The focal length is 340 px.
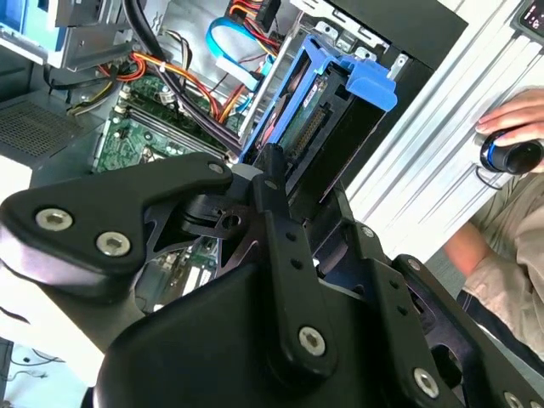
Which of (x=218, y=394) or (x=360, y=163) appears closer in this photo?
(x=218, y=394)

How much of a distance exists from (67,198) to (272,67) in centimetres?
23.0

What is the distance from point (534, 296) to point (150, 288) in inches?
24.94

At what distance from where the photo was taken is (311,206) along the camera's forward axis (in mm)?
153

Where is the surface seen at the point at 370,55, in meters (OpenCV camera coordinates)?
(0.074, -0.110, 0.252)

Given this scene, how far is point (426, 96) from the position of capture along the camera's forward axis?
1.381 feet

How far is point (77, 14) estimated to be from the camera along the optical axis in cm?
25.1

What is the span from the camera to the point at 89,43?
11.35 inches

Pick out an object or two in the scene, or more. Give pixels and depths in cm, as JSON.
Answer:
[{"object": "disk", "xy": [327, 119], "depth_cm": 13.5}]

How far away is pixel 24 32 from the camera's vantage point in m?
0.241

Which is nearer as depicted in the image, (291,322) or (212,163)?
(291,322)

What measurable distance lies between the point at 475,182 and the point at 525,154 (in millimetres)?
78

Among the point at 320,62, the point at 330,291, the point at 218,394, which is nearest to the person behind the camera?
the point at 218,394

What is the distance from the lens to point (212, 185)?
0.353ft

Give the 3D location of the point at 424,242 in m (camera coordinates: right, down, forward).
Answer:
(0.242, 0.064, 0.528)

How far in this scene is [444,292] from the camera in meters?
0.112

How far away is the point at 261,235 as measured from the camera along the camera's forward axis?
93 mm

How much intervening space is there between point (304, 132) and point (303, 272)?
7.6cm
